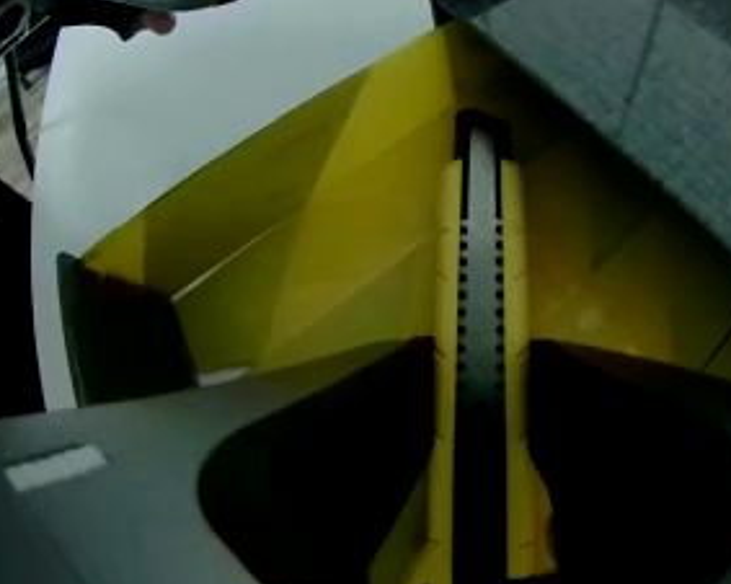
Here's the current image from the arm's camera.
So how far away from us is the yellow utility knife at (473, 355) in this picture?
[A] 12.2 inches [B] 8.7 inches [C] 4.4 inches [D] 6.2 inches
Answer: [C]
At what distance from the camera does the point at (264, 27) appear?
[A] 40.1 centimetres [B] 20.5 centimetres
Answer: [B]
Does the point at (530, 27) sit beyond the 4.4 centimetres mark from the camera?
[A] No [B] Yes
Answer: [B]
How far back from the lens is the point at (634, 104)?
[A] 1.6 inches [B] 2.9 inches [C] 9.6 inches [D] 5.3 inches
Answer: [B]
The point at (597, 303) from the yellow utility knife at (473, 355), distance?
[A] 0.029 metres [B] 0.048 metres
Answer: [B]
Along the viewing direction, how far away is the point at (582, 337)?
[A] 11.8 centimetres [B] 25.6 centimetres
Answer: [A]
